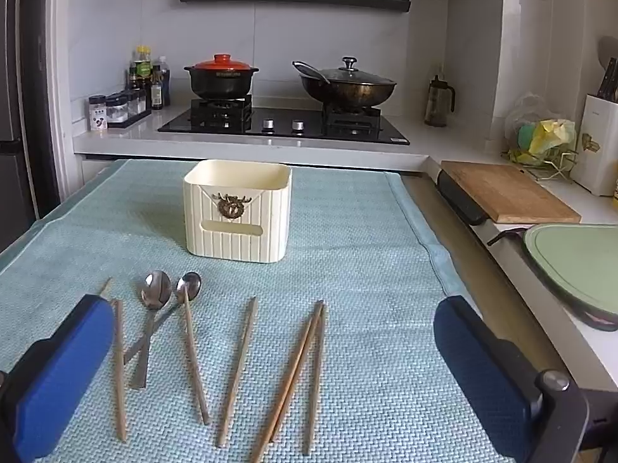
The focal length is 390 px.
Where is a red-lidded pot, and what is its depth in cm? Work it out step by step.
Location: (216, 79)
Edges: (190, 76), (251, 76)
Size in pixels = 251 − 190 = 61 px
Physical size ≈ 20.4 cm
Distance = focal length × physical size ÷ size in pixels = 390 × 20.4 ÷ 61 = 130.4 cm
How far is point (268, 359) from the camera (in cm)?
41.3
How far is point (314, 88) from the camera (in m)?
1.207
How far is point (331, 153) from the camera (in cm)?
101.7
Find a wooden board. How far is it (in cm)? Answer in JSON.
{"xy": [505, 190], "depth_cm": 70.6}
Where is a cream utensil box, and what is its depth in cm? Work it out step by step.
Location: (234, 202)
Edges: (184, 207), (288, 214)
Size in pixels = √((288 − 184)² + (214 − 207)²) = 104 px
Physical size ≈ 16.0 cm
Distance = focal length × physical size ÷ size in pixels = 390 × 16.0 ÷ 104 = 60.0 cm
